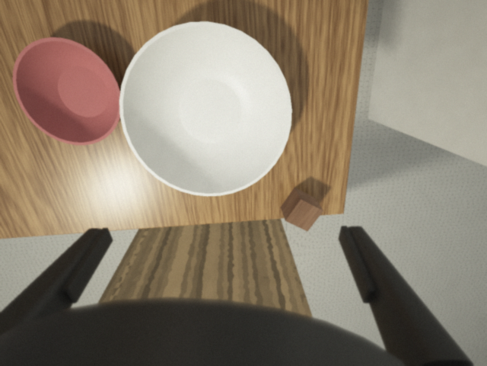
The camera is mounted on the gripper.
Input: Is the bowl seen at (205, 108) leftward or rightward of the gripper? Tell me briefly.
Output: Horizontally, the bowl seen at (205, 108) is offset from the gripper to the left.
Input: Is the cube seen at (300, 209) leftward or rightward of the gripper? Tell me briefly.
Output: Horizontally, the cube seen at (300, 209) is offset from the gripper to the right.
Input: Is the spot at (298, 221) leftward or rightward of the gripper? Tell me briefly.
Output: Horizontally, the spot at (298, 221) is offset from the gripper to the right.
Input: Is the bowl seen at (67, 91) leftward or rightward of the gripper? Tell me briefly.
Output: Horizontally, the bowl seen at (67, 91) is offset from the gripper to the left.
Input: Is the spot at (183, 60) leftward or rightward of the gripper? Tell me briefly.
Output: Horizontally, the spot at (183, 60) is offset from the gripper to the left.
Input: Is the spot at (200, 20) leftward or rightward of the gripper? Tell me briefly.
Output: Horizontally, the spot at (200, 20) is offset from the gripper to the left.
